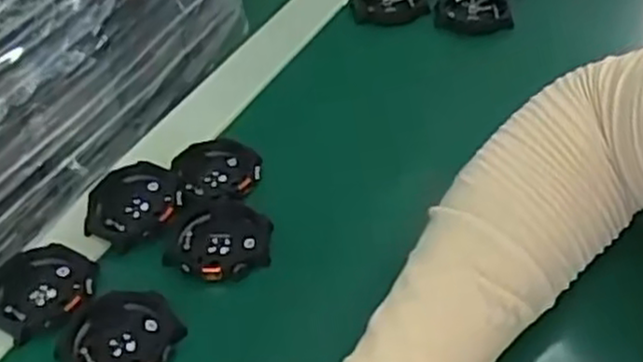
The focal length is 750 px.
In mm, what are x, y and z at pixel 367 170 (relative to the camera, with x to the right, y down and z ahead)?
(37, -9, 603)

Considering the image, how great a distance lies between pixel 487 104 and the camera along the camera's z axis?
0.60 metres

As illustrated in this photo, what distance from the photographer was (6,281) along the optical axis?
1.228 feet

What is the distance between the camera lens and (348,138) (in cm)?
57.4

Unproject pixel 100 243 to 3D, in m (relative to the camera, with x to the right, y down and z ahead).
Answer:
(-0.117, 0.033, 0.393)

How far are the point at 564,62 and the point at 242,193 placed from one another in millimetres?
324

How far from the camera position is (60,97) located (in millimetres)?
385

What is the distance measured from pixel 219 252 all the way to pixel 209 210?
26 millimetres

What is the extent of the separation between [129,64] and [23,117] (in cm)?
8.4

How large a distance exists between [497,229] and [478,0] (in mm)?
280

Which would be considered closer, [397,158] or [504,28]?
[504,28]

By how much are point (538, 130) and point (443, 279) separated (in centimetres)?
9.6

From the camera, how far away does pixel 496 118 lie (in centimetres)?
61.3

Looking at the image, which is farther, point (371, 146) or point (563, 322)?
point (371, 146)

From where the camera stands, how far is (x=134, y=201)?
1.346ft

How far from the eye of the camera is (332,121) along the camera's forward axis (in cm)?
55.7

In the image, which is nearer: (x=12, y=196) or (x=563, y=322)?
(x=563, y=322)

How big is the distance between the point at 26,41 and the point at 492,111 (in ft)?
1.24

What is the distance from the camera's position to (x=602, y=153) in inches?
13.32

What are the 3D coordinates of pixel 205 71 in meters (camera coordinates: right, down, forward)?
(-0.081, -0.077, 0.517)

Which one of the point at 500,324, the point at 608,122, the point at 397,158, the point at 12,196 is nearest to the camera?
the point at 500,324

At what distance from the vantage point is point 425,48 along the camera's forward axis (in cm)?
53.5

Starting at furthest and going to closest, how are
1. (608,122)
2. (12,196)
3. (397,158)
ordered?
(397,158) → (12,196) → (608,122)
